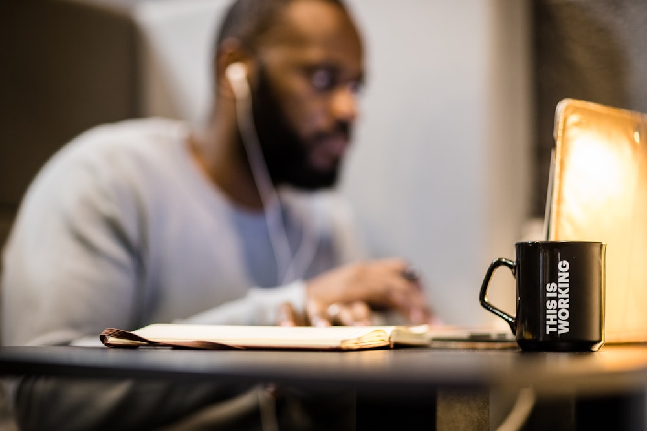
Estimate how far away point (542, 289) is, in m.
1.30
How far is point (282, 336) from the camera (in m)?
1.31
